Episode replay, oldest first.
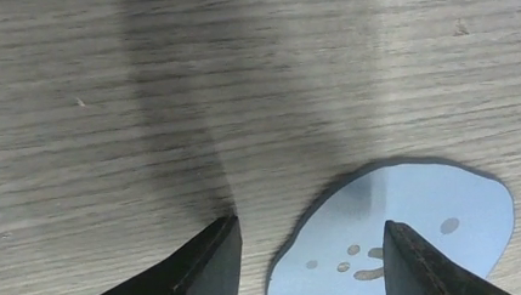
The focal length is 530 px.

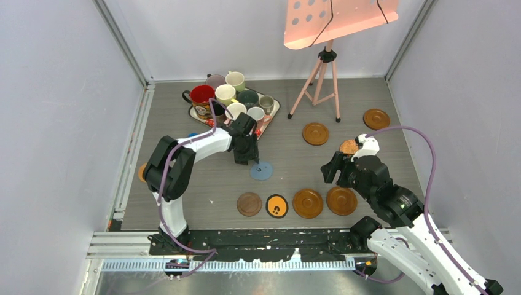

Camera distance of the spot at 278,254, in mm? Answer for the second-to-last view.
160
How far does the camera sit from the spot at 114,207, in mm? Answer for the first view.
140
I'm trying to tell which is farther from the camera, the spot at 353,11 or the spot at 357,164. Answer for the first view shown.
spot at 357,164
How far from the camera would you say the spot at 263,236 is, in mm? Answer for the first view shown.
156
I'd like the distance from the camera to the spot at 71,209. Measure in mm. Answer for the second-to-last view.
138
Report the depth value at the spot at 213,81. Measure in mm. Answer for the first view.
127
